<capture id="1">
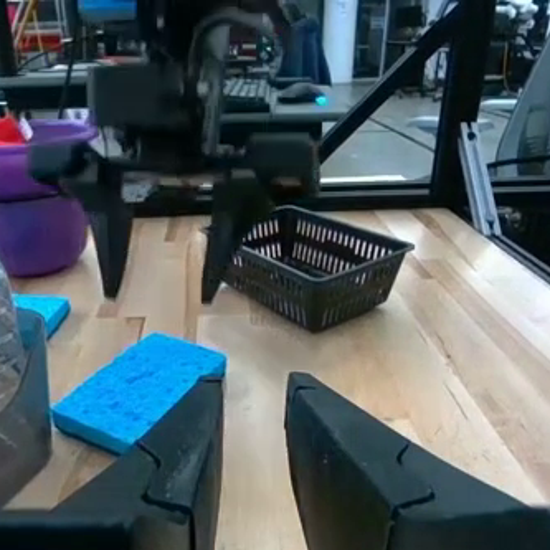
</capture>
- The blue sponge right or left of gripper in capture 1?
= left
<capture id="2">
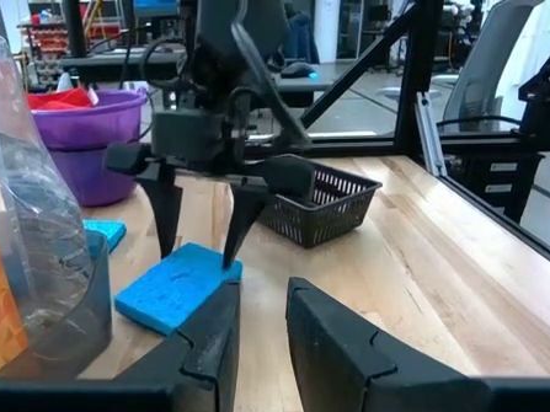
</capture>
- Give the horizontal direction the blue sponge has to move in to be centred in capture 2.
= right
